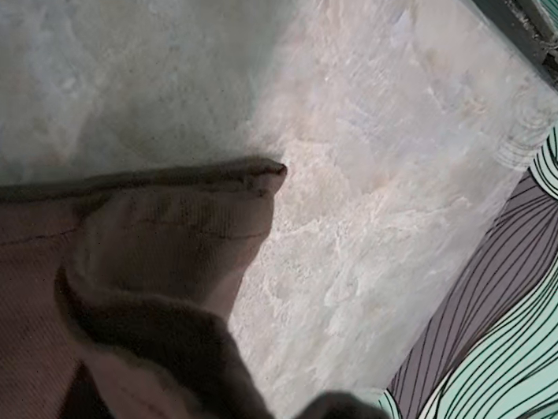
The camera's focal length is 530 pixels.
In the comparison between point x=326, y=14 and point x=507, y=78, the closer to the camera is point x=326, y=14.
Between point x=514, y=329 and point x=520, y=12, the distance is thirty-six centimetres.
Out of point x=464, y=105 and point x=544, y=367, the one further from the camera is point x=544, y=367.
